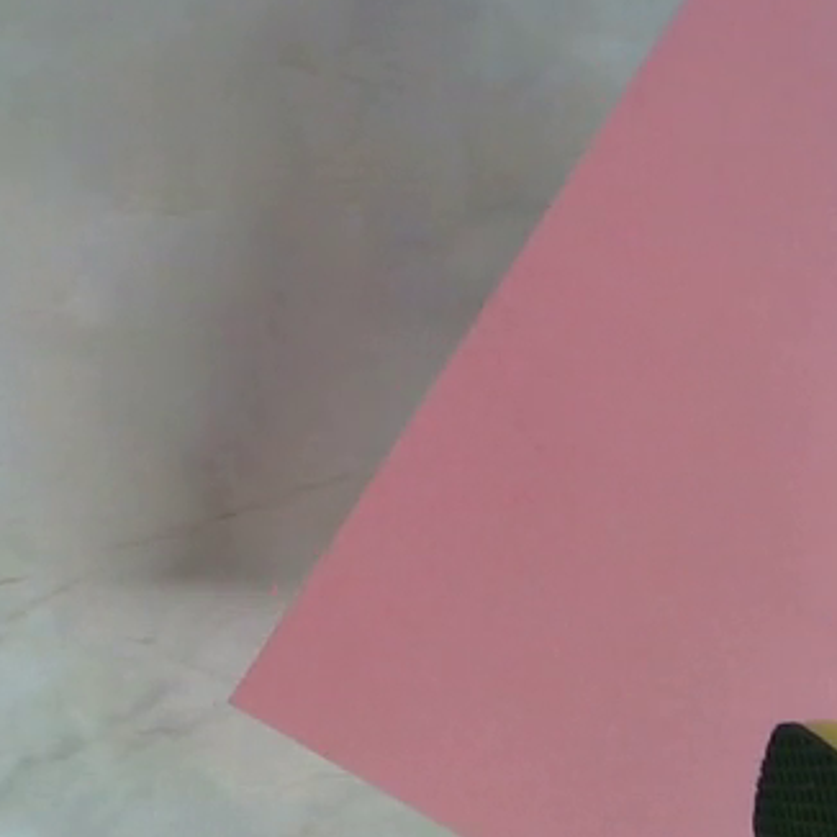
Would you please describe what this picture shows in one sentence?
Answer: A flat pink sheet lies at an angle on a pale, marble-like surface with a soft shadow across it, and a dark textured gripper tip shows in the bottom right corner.
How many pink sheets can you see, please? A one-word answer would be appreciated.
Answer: One
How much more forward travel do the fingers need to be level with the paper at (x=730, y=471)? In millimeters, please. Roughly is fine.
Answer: 95
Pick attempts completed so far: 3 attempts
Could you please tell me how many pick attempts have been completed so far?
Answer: 3 attempts
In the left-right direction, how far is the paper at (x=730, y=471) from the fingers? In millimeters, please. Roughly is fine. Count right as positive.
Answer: 80
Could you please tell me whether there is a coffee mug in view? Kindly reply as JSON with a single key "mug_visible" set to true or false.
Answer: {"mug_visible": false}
